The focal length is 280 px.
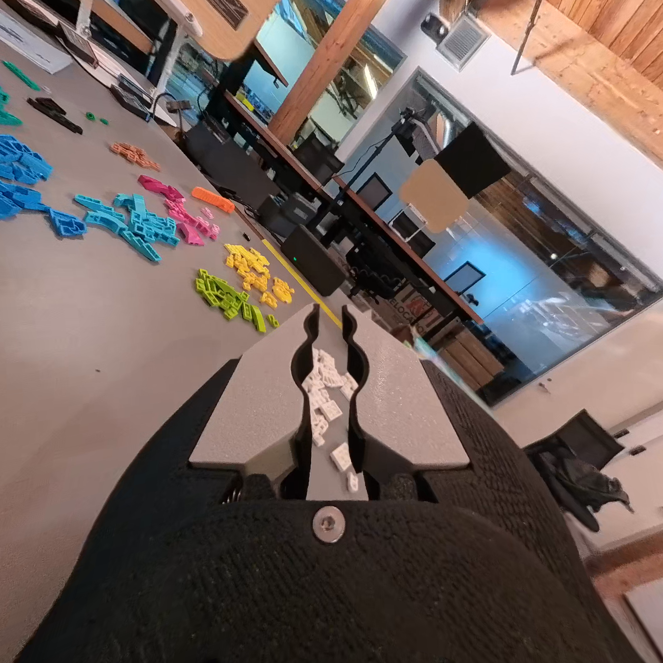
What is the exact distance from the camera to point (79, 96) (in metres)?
0.357

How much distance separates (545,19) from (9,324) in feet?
15.524

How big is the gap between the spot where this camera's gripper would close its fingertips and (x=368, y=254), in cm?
243.9

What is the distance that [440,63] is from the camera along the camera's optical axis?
322.3cm

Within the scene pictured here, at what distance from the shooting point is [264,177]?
1.958 feet

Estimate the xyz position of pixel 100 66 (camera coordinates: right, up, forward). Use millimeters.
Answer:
(-406, 467, 489)

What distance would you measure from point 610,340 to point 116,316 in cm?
441.3

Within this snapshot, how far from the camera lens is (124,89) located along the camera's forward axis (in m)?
0.493

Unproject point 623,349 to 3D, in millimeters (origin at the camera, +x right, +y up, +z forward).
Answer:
(3256, -206, 3102)

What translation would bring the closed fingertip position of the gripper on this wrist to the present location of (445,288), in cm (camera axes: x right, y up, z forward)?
(63.0, 22.6, 138.2)

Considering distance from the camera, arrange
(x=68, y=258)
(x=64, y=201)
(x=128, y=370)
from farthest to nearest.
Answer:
(x=64, y=201), (x=68, y=258), (x=128, y=370)

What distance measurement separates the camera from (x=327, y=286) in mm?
491

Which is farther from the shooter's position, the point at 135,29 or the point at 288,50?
the point at 288,50

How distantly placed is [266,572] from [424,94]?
15.565 feet

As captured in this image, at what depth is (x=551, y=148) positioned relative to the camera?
2999 mm

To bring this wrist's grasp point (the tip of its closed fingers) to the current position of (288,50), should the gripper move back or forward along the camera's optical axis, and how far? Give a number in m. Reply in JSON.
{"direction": "forward", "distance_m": 3.513}

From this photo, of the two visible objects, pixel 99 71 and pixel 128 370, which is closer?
pixel 128 370

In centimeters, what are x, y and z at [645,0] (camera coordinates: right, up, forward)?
(251.1, 264.6, 222.6)

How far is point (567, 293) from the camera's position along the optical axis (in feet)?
10.624

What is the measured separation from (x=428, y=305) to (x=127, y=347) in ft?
12.783

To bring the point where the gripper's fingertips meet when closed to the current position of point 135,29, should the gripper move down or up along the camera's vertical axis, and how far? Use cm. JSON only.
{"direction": "up", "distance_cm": 68.2}

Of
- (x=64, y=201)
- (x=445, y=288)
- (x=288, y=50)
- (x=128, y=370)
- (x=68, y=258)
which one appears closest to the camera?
(x=128, y=370)

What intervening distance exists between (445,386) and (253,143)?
232.8cm

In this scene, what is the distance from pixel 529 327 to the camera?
11.202 feet

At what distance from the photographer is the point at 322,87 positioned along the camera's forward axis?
254.0 centimetres

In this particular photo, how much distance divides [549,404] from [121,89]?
14.569ft

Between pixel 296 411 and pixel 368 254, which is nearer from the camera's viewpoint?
pixel 296 411
